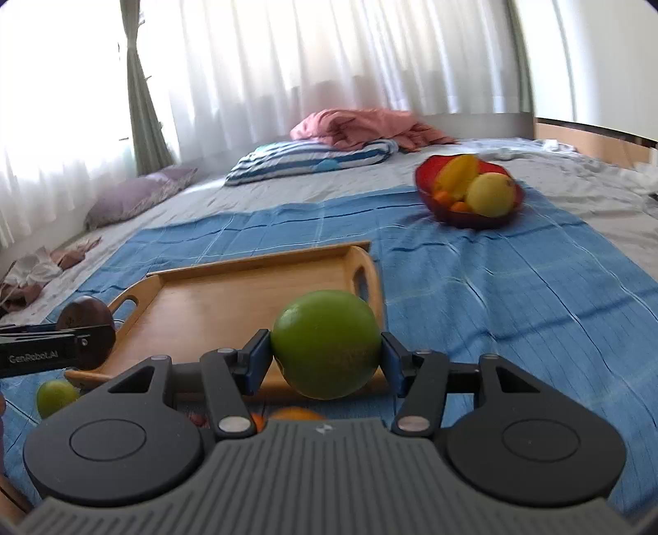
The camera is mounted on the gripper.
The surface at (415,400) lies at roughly 6.6 cm from the camera.
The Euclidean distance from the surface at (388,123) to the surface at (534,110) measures 91.8 cm.
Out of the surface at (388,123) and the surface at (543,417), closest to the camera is the surface at (543,417).
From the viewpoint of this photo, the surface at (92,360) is 19.1 cm away.
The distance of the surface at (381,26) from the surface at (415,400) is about 184.2 cm.
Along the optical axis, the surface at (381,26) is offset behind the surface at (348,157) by 18.1 cm.
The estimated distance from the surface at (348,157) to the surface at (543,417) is 116.3 cm.
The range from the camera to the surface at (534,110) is 127.1 cm.
